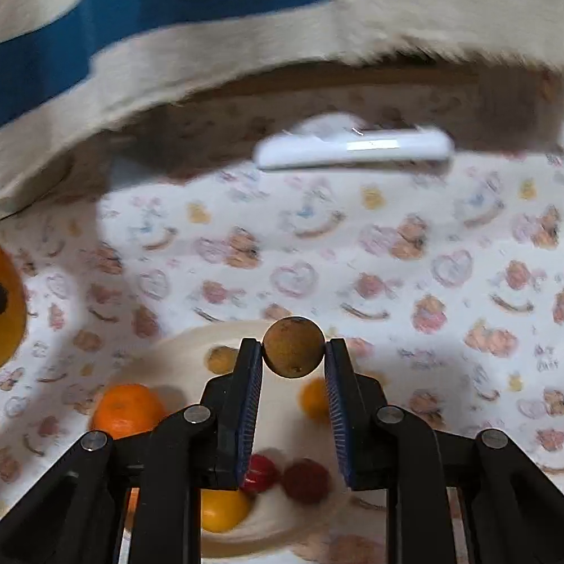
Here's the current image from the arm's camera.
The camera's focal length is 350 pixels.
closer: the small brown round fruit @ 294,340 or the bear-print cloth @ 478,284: small brown round fruit
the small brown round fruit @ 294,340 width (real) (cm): 2.1
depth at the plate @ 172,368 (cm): 25.9
